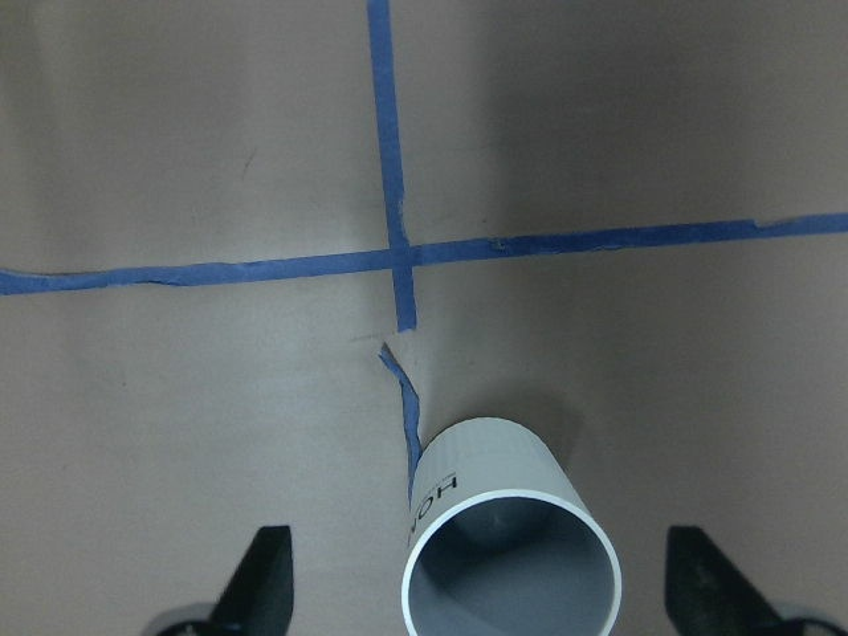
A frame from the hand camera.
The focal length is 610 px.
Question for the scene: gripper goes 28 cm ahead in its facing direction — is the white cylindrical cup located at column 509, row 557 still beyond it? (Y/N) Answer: N
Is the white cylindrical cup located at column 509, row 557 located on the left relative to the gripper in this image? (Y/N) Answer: N
